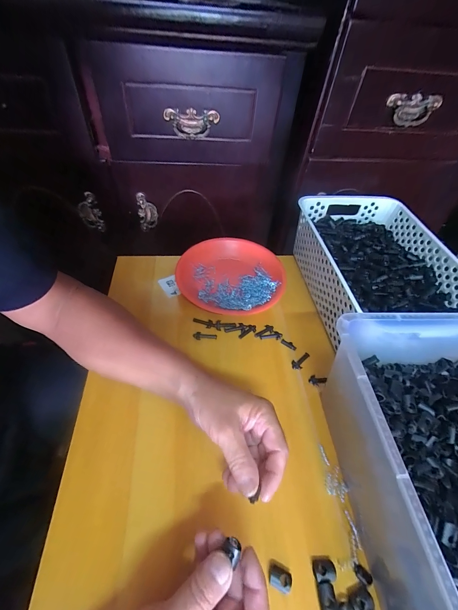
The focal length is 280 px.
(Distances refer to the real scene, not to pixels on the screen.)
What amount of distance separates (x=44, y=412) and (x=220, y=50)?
581 mm

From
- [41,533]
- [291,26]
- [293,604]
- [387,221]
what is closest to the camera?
[293,604]

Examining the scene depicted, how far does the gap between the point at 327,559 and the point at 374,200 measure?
555 mm

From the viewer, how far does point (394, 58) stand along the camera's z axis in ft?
1.43

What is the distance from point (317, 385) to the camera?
0.39 metres

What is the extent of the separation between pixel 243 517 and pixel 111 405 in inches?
7.84

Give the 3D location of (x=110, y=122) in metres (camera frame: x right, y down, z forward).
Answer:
(-0.199, -0.305, 0.458)

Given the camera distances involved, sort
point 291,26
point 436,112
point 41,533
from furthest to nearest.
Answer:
point 436,112 > point 291,26 > point 41,533

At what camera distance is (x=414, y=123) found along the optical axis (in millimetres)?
465

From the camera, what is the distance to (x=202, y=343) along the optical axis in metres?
0.42

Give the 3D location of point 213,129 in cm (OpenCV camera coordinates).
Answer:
(-2.6, -29.9, 46.9)

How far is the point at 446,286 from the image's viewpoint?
0.43 m

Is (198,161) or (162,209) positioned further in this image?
(162,209)

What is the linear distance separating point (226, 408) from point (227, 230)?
0.47m

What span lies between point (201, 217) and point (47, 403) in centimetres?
44.2

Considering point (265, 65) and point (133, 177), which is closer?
point (265, 65)

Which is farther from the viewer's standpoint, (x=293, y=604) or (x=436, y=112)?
(x=436, y=112)

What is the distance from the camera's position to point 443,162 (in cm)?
52.4

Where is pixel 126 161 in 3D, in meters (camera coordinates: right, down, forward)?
(-0.190, -0.264, 0.505)

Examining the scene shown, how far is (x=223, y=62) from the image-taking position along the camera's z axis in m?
0.40

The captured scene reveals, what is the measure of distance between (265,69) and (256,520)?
2.006 feet

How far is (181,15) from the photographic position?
1.177 ft

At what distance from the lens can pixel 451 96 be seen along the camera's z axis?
441 mm
